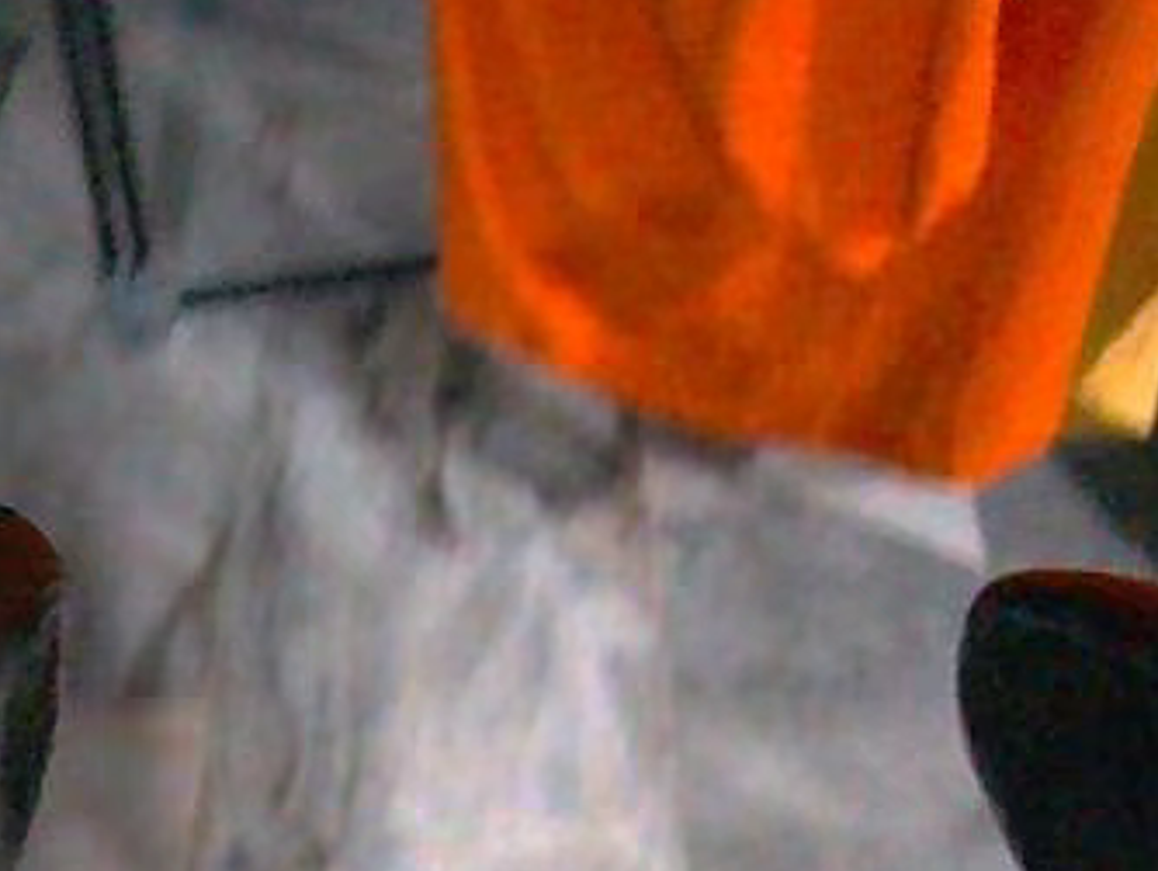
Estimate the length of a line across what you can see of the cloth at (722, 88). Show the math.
Physical size ≈ 32.1 cm
Endpoints: (442, 88), (1152, 88)
Apparent size = 1152 - 442 = 710 px
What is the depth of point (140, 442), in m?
1.011
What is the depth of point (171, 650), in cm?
89.5
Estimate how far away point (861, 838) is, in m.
0.822
